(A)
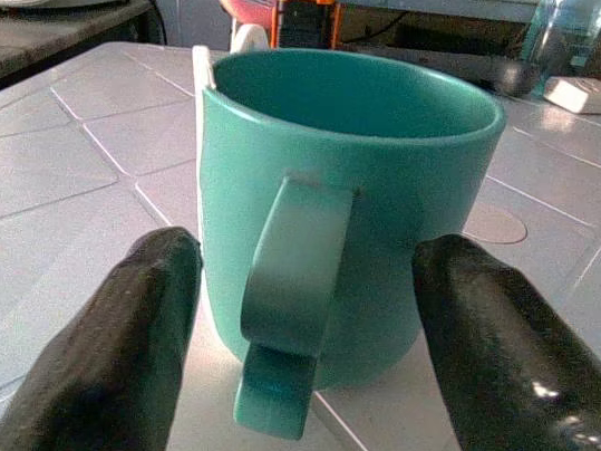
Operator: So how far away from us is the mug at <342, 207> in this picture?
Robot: 0.089 metres
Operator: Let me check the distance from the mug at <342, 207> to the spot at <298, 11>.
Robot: 0.403 metres
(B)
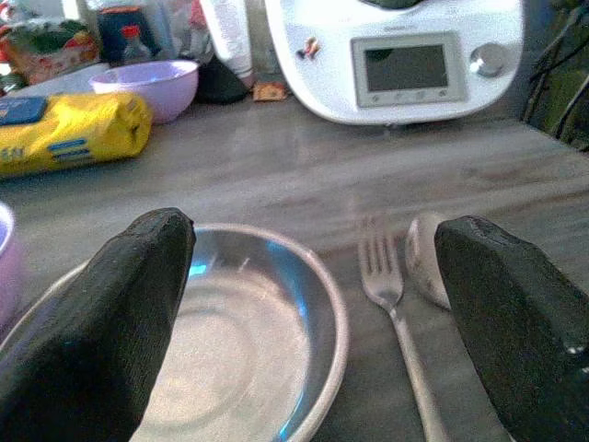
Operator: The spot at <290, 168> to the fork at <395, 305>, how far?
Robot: 0.197 metres
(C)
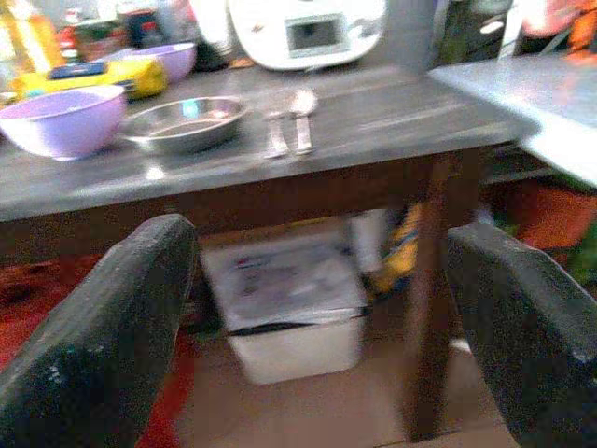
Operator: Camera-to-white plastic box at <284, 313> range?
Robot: 0.841 metres
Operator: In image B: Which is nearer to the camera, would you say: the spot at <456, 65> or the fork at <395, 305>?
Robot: the fork at <395, 305>
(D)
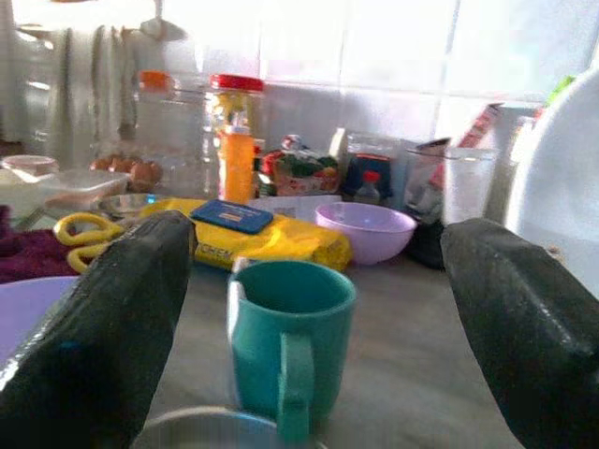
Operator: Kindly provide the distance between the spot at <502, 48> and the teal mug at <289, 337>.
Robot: 0.584 metres
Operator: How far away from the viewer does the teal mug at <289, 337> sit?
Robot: 0.206 metres
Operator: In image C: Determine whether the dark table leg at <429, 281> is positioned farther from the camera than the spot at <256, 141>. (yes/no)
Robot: yes
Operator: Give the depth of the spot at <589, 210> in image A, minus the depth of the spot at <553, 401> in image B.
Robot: 0.231 metres
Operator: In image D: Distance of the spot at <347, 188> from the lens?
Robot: 0.632 metres
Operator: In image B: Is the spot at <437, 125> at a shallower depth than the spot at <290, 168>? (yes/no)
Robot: no
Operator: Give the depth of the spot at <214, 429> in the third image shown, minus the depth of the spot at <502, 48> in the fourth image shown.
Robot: 0.309 metres
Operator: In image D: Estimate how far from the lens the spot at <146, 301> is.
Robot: 0.067 metres
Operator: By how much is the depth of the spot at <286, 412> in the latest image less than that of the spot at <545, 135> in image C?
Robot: 0.233 metres
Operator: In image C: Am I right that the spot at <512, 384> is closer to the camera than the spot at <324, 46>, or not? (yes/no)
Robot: yes
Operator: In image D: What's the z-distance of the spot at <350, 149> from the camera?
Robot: 0.650 metres
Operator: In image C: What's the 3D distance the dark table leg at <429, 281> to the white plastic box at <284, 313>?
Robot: 0.385 metres
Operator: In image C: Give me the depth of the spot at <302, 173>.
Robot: 0.399 metres
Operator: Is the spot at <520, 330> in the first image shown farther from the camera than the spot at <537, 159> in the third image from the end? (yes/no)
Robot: no
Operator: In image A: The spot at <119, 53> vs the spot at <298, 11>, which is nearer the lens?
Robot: the spot at <298, 11>
